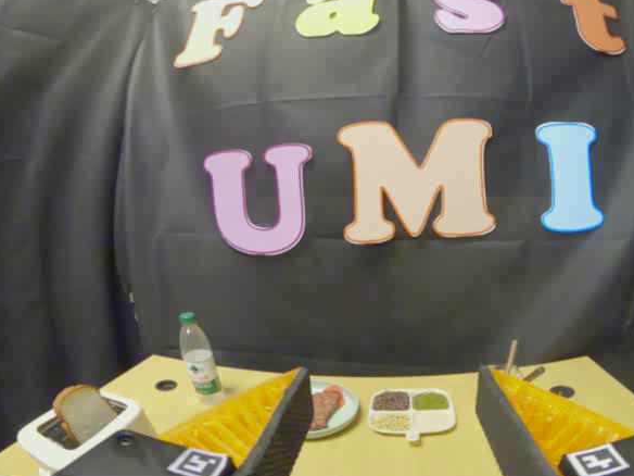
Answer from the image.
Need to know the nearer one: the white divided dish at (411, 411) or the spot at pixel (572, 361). the white divided dish at (411, 411)
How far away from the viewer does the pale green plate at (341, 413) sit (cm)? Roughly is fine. 61 centimetres
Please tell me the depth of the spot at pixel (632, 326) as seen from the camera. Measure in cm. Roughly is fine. 63 centimetres
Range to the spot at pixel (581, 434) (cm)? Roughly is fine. 7 centimetres
